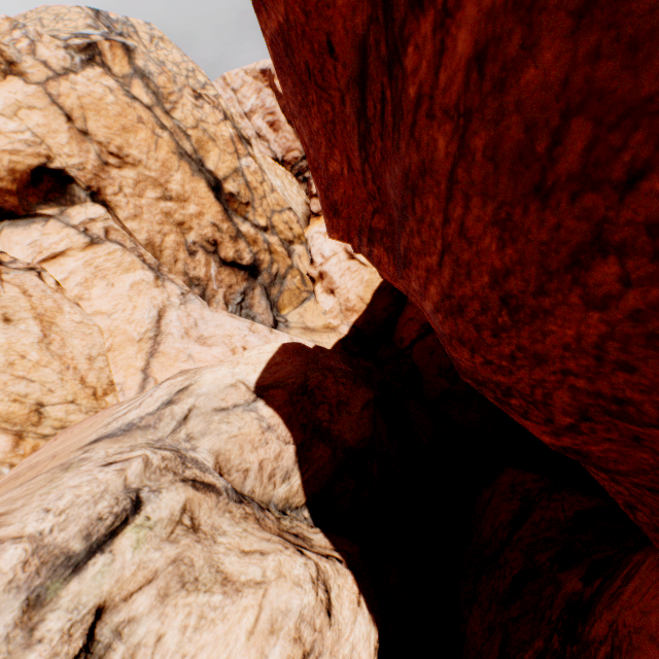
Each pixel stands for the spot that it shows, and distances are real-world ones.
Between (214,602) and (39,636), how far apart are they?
181 cm

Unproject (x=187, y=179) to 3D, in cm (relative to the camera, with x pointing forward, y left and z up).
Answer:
(1816, 780, 826)

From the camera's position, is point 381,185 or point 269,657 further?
point 269,657

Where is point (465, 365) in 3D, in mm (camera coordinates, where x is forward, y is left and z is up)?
(2863, -1186, -309)

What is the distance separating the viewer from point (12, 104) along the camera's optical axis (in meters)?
13.0

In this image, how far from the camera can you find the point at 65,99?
561 inches

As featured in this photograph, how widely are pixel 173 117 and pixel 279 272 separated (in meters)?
10.3

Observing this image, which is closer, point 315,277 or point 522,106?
point 522,106

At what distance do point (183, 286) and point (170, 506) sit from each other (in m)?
10.9

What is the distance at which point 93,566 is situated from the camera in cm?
402

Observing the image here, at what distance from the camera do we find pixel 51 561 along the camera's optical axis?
384 centimetres

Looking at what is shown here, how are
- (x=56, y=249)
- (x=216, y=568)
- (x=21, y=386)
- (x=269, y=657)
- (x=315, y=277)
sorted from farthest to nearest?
1. (x=315, y=277)
2. (x=56, y=249)
3. (x=21, y=386)
4. (x=216, y=568)
5. (x=269, y=657)

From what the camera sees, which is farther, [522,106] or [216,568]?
[216,568]

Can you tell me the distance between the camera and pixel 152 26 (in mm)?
21188

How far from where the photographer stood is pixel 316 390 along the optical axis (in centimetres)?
741

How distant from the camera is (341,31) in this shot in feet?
7.47

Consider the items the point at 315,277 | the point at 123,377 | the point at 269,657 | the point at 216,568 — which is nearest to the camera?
the point at 269,657

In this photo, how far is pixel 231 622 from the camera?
417cm

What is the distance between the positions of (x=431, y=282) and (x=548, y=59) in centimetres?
147

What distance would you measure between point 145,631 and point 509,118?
20.3 feet

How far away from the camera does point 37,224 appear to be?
13008mm

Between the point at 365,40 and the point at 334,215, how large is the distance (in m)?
2.49

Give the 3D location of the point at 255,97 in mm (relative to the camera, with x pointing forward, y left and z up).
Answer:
(36062, 8058, 25413)
